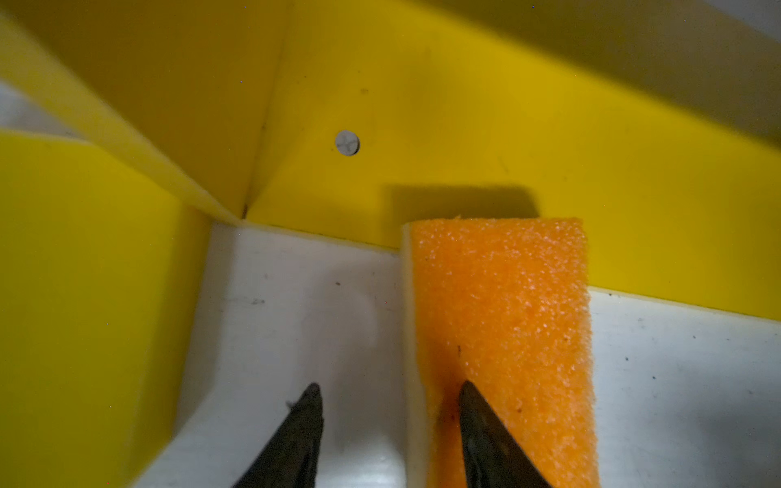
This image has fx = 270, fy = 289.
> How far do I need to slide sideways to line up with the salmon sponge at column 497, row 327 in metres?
right 0.037 m
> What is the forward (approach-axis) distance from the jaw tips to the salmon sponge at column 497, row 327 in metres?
0.008 m
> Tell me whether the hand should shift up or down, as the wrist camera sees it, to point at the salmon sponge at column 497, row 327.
up
